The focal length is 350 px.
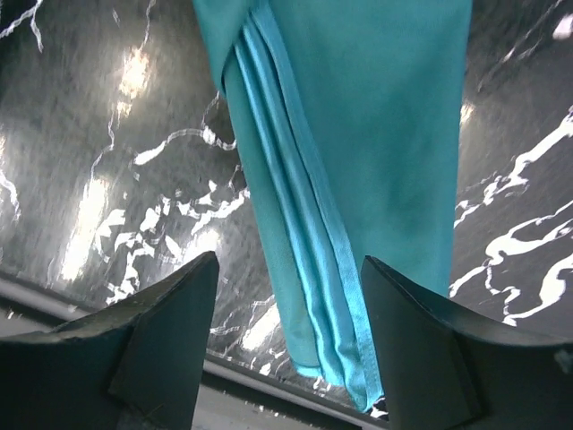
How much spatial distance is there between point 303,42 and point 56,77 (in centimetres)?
10.5

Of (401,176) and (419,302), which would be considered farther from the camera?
(401,176)

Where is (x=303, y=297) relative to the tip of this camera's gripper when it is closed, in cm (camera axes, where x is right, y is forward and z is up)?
(0.9, 3.8, -2.3)

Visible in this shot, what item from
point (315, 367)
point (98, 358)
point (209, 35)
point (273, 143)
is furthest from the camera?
point (315, 367)

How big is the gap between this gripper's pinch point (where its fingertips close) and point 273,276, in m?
0.037

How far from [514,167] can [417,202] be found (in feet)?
0.154

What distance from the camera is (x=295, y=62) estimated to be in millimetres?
123

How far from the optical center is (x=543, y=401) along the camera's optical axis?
0.048 meters

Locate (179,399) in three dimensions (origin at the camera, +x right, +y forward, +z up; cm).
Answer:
(-3.3, 10.3, -5.4)

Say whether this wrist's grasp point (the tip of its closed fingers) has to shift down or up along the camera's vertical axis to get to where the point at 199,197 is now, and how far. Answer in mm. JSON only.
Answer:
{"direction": "up", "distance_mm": 30}

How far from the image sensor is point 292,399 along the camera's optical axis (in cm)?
28.7

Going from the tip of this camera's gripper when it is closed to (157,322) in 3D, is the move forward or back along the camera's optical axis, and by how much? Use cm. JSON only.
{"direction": "back", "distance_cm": 6.3}

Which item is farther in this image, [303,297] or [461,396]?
[303,297]

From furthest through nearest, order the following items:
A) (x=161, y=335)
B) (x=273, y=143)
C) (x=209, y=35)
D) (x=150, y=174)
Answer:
(x=150, y=174), (x=273, y=143), (x=209, y=35), (x=161, y=335)

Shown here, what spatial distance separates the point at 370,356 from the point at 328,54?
6.05 inches

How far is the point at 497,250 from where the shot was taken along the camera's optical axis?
182 millimetres

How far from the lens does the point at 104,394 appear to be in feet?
0.206

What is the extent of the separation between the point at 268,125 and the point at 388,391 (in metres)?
0.101

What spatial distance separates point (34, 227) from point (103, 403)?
170mm

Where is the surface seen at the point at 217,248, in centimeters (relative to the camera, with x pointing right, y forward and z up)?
(-4.0, 19.3, -1.6)

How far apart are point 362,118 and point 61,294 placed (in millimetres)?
215

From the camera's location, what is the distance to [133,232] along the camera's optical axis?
190 millimetres

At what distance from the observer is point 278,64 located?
11.9cm

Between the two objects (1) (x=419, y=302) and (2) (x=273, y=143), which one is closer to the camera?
(1) (x=419, y=302)

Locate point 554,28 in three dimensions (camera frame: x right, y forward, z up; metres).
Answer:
(0.094, 0.124, 0.068)

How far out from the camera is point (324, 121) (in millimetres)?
135

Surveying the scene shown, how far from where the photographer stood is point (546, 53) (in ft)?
0.421
